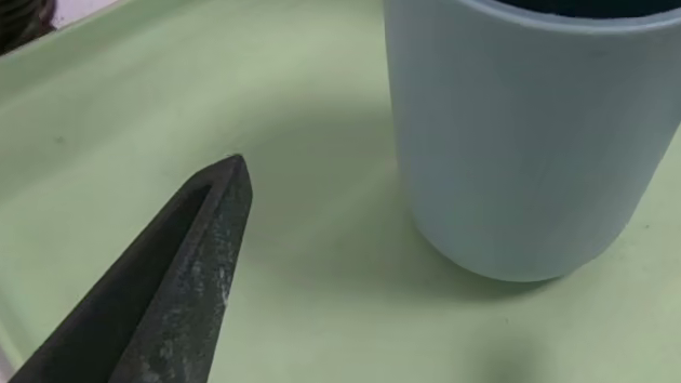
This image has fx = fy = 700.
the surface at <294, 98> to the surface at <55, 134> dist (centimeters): 7.5
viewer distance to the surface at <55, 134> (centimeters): 23.7
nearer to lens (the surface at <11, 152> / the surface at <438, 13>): surface at <438, 13>
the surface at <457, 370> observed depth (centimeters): 17.9
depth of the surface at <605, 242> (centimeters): 17.6
